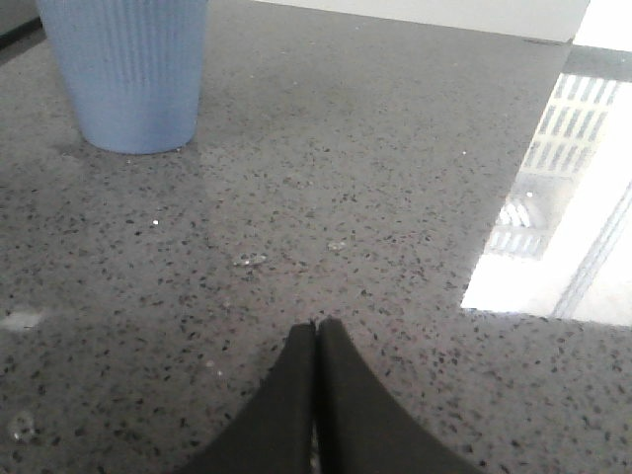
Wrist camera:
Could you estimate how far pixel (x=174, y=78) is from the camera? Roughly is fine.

22 cm

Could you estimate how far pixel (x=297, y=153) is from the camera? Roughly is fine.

26 cm

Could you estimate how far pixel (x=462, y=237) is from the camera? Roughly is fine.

22 cm

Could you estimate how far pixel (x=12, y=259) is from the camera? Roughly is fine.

18 cm

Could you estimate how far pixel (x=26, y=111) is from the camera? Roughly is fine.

26 cm

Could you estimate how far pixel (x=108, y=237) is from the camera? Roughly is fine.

19 cm

